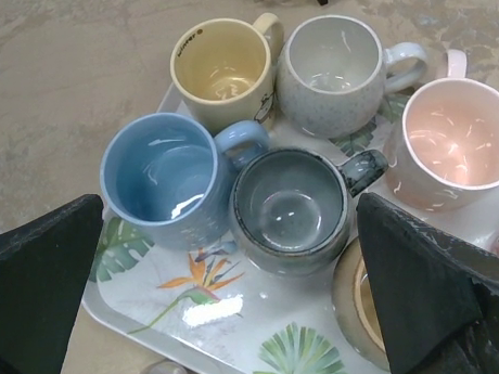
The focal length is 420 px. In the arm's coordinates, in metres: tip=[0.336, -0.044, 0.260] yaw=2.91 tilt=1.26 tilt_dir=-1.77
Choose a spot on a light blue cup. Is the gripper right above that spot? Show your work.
Light blue cup: at (167, 176)
Where the gripper would land: (262, 268)
Error right in the image ≈ -0.090 m
Error up in the image ≈ 0.088 m
Image right, in the arm's axes = (cos(yaw), sin(yaw)) = (cos(2.91), sin(2.91)) = (-0.973, 0.230)
Image up, in the arm's axes = (-sin(yaw), cos(yaw)) = (-0.230, -0.973)
Move = error right × image right + error up × image up = -0.090 × (-0.973, 0.230) + 0.088 × (-0.230, -0.973) = (0.067, -0.106) m
Goal = tip + move = (0.336, -0.044) + (0.067, -0.106) = (0.403, -0.150) m
Length of the move = √(0.067² + (-0.106)²) = 0.125 m
Lined up (within 0.02 m)? 0.125 ≥ 0.02, so no
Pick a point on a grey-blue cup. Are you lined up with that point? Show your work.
Grey-blue cup: at (291, 200)
Where the gripper would land: (262, 268)
Error right in the image ≈ 0.022 m
Error up in the image ≈ 0.062 m
Image right, in the arm's axes = (cos(yaw), sin(yaw)) = (cos(2.91), sin(2.91)) = (-0.973, 0.230)
Image up, in the arm's axes = (-sin(yaw), cos(yaw)) = (-0.230, -0.973)
Move = error right × image right + error up × image up = 0.022 × (-0.973, 0.230) + 0.062 × (-0.230, -0.973) = (-0.036, -0.055) m
Goal = tip + move = (0.336, -0.044) + (-0.036, -0.055) = (0.300, -0.099) m
Length of the move = √((-0.036)² + (-0.055)²) = 0.066 m
Lined up (within 0.02 m)? 0.066 ≥ 0.02, so no
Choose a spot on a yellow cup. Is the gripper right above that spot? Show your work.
Yellow cup: at (222, 59)
Where the gripper would land: (262, 268)
Error right in the image ≈ -0.033 m
Error up in the image ≈ 0.180 m
Image right, in the arm's axes = (cos(yaw), sin(yaw)) = (cos(2.91), sin(2.91)) = (-0.973, 0.230)
Image up, in the arm's axes = (-sin(yaw), cos(yaw)) = (-0.230, -0.973)
Move = error right × image right + error up × image up = -0.033 × (-0.973, 0.230) + 0.180 × (-0.230, -0.973) = (-0.009, -0.183) m
Goal = tip + move = (0.336, -0.044) + (-0.009, -0.183) = (0.327, -0.227) m
Length of the move = √((-0.009)² + (-0.183)²) = 0.183 m
Lined up (within 0.02 m)? 0.183 ≥ 0.02, so no
